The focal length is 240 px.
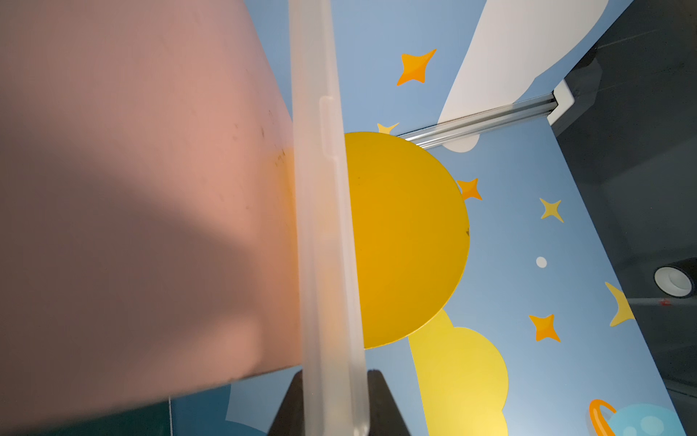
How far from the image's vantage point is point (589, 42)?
1.398ft

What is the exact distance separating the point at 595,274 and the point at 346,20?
647mm

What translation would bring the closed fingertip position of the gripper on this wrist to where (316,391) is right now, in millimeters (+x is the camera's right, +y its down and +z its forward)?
(-8, -8, -24)

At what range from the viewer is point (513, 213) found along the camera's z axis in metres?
0.547

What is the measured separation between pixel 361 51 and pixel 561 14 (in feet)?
0.999

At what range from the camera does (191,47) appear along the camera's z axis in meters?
0.076

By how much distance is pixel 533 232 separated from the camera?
53.5cm

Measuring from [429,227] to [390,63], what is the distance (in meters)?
0.293

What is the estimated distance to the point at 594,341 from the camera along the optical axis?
0.484m

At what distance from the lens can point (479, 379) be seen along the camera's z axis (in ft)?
1.625

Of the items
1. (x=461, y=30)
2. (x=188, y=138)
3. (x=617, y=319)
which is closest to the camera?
(x=188, y=138)

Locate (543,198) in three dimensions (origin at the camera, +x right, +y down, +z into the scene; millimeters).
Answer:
(447, -82, 545)

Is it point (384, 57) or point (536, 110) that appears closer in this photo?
point (384, 57)

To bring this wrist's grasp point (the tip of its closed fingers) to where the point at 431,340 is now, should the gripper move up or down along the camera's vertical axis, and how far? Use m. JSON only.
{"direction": "down", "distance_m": 0.156}

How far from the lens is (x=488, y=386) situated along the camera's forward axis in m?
0.492

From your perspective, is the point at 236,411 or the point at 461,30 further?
the point at 236,411

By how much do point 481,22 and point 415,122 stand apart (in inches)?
7.65

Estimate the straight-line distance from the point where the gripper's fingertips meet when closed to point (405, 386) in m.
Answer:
0.494

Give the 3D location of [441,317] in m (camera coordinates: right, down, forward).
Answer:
(0.210, 0.162, 0.525)

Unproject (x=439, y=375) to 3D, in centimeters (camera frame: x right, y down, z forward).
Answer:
(19.9, 26.7, 50.4)

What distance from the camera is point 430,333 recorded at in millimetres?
522

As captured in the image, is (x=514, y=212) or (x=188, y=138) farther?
(x=514, y=212)

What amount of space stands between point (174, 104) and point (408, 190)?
7.94 inches

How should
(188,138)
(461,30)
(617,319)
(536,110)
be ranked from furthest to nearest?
1. (536,110)
2. (617,319)
3. (461,30)
4. (188,138)

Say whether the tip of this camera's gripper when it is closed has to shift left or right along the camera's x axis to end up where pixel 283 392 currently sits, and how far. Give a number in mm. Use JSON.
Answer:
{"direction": "left", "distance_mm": 133}

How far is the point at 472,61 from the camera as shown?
1.342 ft

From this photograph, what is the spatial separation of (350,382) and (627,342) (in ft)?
2.315
